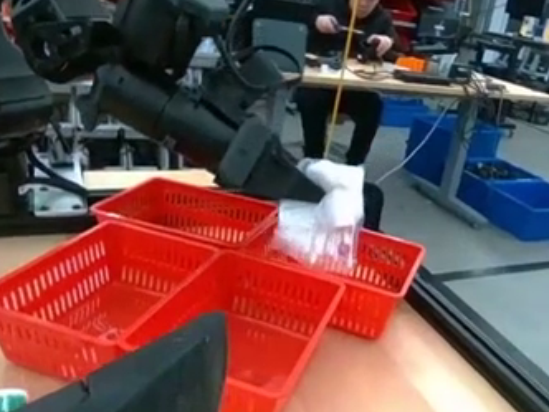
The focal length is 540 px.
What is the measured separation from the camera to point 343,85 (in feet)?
7.501

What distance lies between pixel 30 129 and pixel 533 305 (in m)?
2.313

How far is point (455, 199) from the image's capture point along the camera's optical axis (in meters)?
3.214

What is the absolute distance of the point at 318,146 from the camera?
3181 mm

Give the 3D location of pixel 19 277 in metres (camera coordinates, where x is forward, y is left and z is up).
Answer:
(0.408, 0.182, -0.052)

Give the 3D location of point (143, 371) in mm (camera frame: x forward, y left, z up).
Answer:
(78, 19, -24)

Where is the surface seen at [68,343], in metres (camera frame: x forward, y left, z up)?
(0.359, 0.131, -0.089)

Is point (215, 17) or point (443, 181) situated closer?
point (215, 17)

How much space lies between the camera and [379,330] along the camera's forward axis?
0.450 m

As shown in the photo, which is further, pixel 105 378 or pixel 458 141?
pixel 458 141

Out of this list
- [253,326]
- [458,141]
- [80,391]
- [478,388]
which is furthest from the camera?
[458,141]

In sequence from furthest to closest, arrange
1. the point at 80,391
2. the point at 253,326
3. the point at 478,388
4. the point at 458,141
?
the point at 458,141, the point at 253,326, the point at 478,388, the point at 80,391

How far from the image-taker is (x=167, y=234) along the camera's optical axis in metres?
0.491

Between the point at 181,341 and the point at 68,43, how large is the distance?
0.410m

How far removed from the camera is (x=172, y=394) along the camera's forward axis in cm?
8.1

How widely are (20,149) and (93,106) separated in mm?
154

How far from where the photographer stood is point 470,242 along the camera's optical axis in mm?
2864

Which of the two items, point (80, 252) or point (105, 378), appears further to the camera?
point (80, 252)

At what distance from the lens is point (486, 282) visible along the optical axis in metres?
2.465

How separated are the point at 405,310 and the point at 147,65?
1.045 feet

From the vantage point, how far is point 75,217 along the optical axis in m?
0.586

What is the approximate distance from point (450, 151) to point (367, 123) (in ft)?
1.729

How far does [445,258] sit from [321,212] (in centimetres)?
235.1
